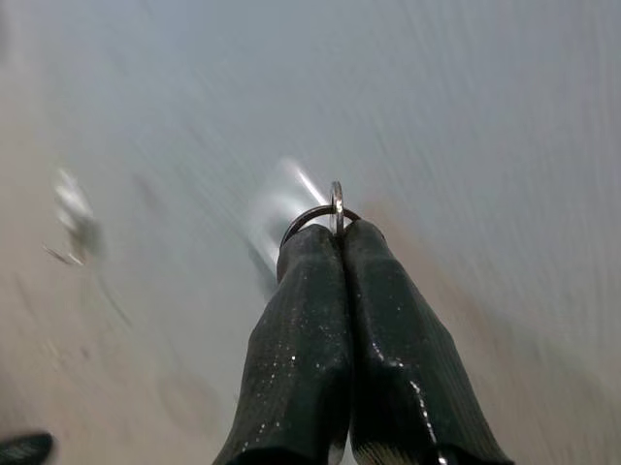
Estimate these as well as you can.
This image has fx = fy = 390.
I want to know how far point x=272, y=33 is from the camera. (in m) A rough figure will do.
0.13
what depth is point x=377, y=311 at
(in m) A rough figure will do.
0.06
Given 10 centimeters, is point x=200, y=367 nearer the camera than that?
no
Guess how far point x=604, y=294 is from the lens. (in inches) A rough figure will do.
4
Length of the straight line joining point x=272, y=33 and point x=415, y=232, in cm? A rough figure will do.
8
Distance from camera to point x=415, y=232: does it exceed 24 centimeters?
no
